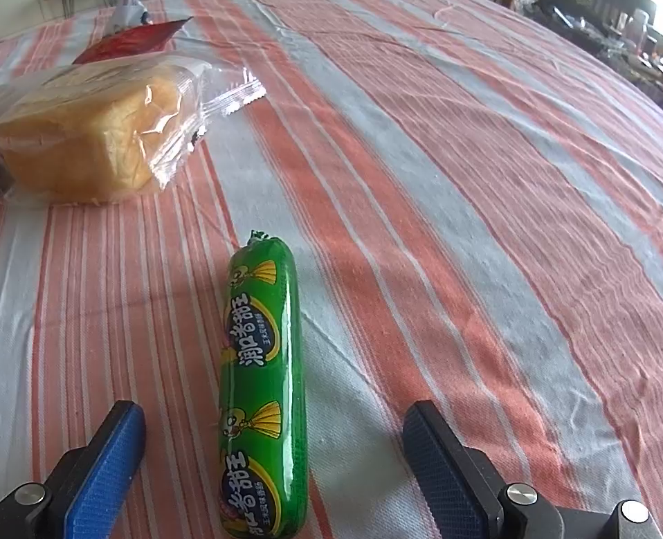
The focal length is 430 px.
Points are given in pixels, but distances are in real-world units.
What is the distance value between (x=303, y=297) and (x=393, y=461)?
64mm

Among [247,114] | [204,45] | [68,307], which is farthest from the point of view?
[204,45]

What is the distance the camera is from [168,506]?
97 millimetres

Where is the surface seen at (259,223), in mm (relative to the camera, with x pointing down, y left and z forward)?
(-19, 29, 172)

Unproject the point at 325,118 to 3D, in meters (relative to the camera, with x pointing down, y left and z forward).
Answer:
(-0.086, 0.002, 0.234)

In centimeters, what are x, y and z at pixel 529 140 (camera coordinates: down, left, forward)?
(-8.4, -13.0, 24.7)

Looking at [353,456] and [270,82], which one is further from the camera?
[270,82]

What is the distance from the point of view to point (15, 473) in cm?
9.3

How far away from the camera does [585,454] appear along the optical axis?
0.385 ft

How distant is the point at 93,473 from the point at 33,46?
49.2cm

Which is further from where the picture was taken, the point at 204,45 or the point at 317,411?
the point at 204,45

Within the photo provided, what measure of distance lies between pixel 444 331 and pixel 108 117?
0.151 meters

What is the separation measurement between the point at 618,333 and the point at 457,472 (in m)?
0.121

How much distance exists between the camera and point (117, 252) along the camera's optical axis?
0.156 meters

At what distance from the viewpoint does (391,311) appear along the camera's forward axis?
14.9cm

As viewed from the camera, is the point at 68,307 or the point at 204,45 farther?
the point at 204,45

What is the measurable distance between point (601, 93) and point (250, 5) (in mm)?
384

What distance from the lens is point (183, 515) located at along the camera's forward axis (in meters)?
0.096

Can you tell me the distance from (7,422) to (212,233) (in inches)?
4.19

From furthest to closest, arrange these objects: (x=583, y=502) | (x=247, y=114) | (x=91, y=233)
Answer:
(x=247, y=114)
(x=91, y=233)
(x=583, y=502)

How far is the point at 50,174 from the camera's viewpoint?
0.155 meters

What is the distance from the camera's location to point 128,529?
0.091 metres

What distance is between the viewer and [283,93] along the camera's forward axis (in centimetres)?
25.2
